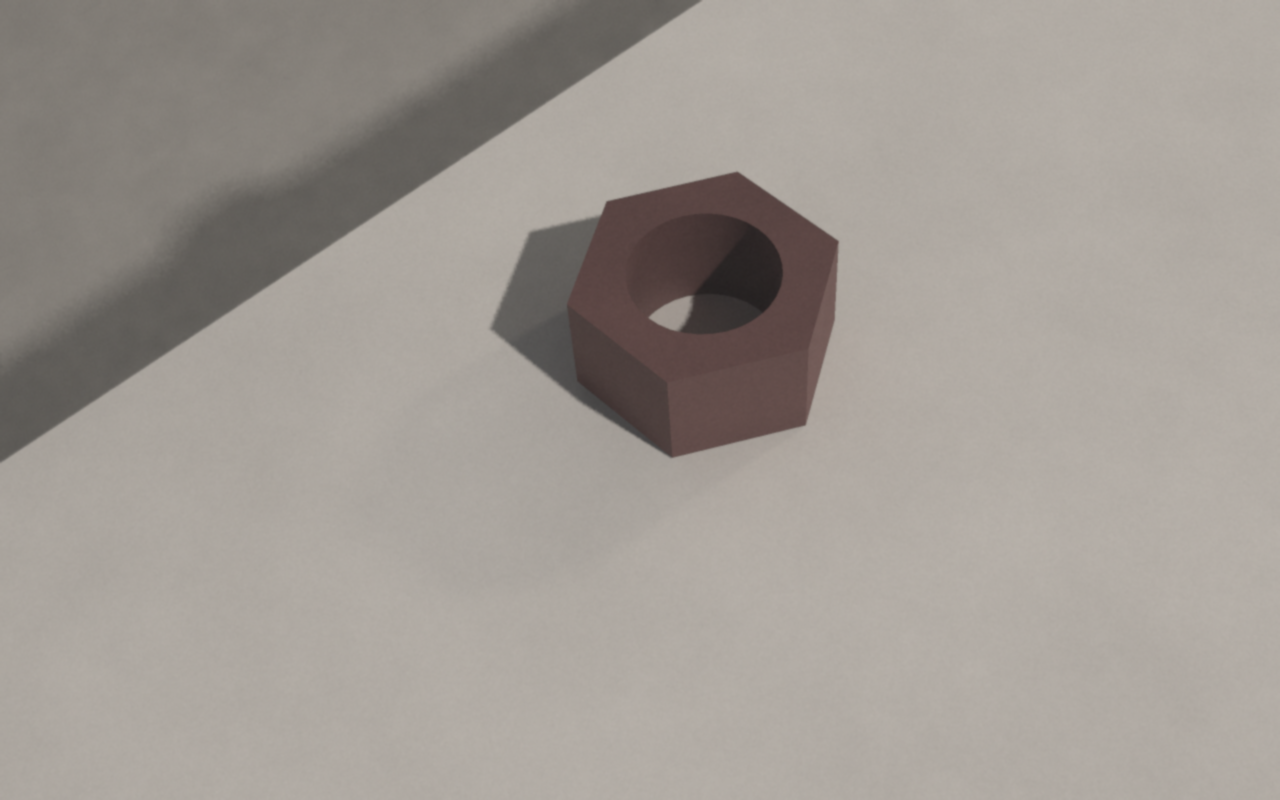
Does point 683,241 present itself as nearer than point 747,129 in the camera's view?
Yes

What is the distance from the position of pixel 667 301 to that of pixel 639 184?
0.028 m

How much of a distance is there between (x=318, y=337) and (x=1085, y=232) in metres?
0.133

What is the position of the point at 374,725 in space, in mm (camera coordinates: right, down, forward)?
(-39, 47, 264)

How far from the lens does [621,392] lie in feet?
0.944

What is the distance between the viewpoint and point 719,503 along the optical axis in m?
0.284

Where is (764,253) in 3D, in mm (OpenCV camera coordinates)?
(20, -24, 293)

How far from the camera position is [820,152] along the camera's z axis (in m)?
0.327

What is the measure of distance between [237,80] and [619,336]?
1286mm

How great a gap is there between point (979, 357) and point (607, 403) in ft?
0.202

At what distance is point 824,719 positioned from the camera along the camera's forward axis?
0.261 meters

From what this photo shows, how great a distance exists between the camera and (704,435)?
0.939 feet

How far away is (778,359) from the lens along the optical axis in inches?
10.83

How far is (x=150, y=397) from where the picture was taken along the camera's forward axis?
302mm

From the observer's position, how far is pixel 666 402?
0.277m

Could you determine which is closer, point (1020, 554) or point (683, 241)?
point (1020, 554)

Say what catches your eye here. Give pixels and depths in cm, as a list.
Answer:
- nut (698, 258): 30.1 cm

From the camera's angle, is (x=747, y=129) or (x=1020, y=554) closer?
(x=1020, y=554)
